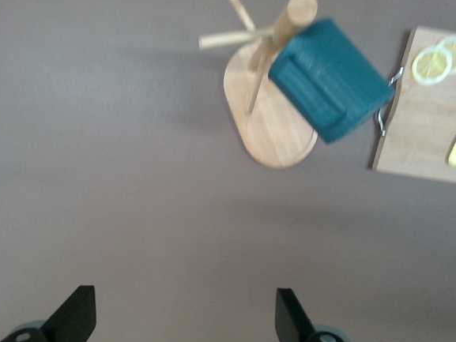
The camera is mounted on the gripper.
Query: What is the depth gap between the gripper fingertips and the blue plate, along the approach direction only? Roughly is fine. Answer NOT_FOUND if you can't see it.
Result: NOT_FOUND
Query: Let me know the depth of the rack. Roughly is fine. Answer NOT_FOUND if you can't see it.
Result: 0.54m.
